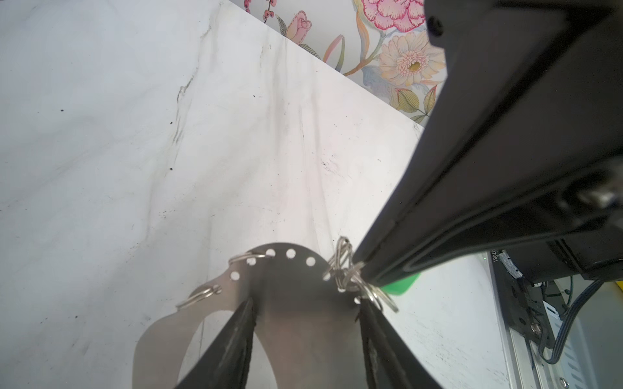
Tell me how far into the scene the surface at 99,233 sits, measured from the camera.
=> 17.3 centimeters
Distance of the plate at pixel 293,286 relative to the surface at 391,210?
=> 6.1 centimeters
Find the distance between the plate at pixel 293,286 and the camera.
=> 10.4 centimeters
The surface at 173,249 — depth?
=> 18.6 centimeters
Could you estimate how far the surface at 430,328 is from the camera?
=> 23.4 centimeters
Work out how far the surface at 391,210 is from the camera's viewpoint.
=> 6.8 centimeters
